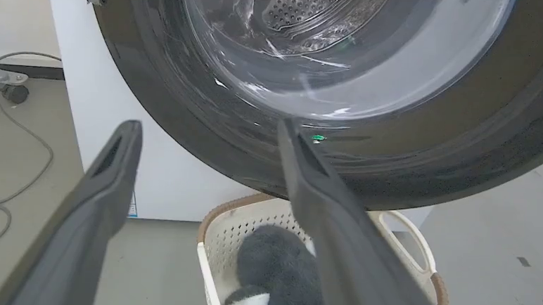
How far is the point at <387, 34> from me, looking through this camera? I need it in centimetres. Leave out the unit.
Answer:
46.4
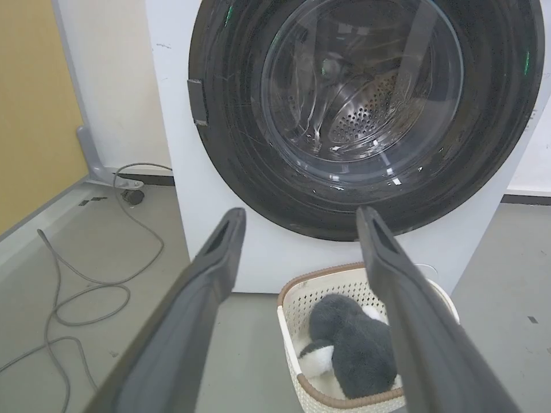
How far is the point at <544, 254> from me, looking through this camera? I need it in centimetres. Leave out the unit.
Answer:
81.4
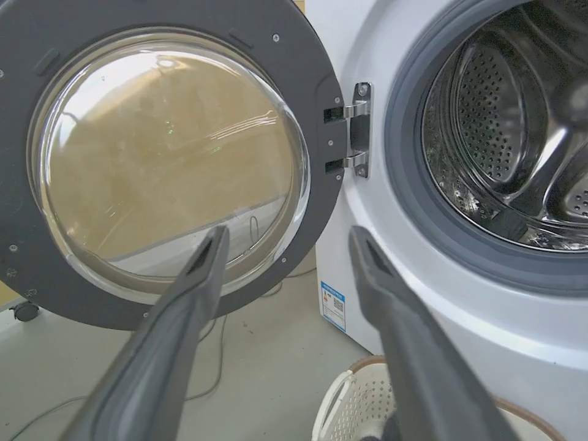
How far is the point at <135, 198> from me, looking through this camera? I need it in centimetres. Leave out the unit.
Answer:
32.3
